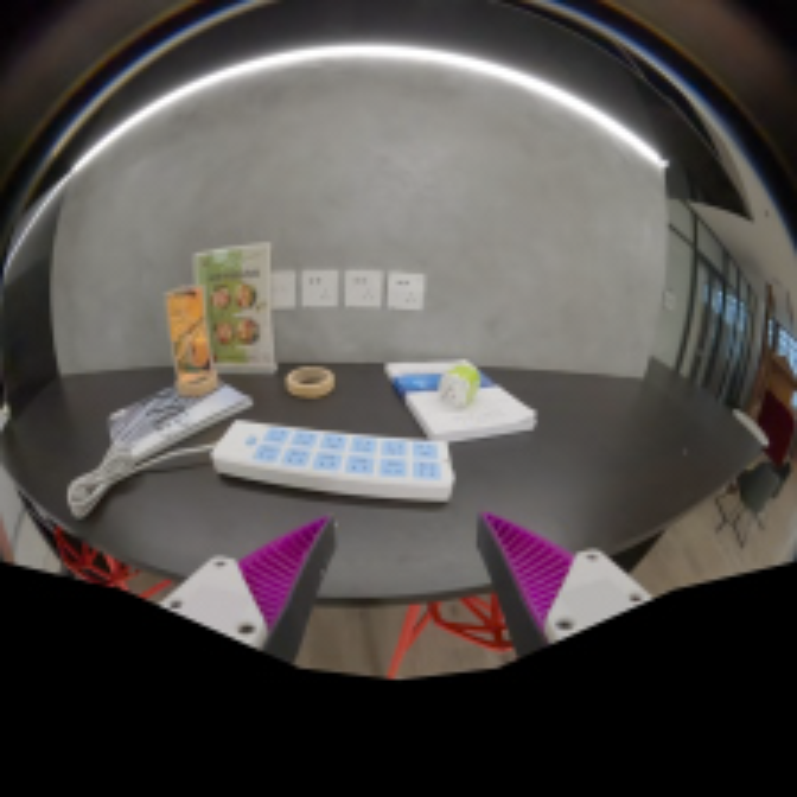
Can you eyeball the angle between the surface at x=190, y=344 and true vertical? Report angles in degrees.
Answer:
2
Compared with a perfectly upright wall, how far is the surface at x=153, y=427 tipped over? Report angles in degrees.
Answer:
89
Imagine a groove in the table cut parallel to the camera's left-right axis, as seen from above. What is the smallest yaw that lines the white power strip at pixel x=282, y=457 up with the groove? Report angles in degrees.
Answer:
1
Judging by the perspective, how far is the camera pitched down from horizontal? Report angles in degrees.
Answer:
27
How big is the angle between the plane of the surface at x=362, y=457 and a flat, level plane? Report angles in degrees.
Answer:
1
